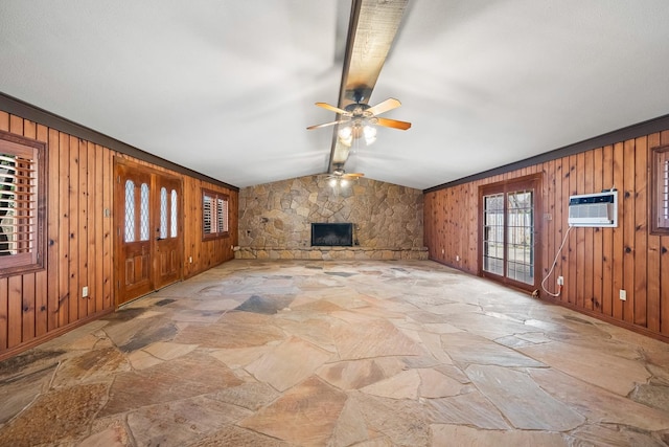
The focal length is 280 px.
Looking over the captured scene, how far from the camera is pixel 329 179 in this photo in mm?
8383

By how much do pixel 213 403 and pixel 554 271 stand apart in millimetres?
4671

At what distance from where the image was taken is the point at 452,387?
202cm

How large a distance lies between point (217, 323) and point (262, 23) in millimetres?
2954

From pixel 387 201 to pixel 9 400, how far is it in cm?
823

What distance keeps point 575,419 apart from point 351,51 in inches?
116

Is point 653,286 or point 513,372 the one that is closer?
point 513,372

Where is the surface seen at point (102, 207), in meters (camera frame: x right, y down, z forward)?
(-2.94, -0.20, 3.56)

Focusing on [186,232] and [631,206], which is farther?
[186,232]

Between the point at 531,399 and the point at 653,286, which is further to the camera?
the point at 653,286

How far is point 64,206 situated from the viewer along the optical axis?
9.86 feet

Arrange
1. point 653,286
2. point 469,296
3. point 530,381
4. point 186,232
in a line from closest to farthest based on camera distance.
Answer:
1. point 530,381
2. point 653,286
3. point 469,296
4. point 186,232

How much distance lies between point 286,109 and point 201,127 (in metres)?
1.17

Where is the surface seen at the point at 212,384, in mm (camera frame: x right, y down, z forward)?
(-890, 1176, 2045)

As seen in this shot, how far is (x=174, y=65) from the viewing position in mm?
2297

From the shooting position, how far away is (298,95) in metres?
3.21

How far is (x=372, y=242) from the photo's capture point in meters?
8.85

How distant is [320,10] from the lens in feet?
6.43

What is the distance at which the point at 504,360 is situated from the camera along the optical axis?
94.6 inches

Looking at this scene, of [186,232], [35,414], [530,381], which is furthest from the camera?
[186,232]

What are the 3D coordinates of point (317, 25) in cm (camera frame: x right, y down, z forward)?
(-13, -148, 209)

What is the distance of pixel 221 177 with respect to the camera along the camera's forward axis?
22.5ft

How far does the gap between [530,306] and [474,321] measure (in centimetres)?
129
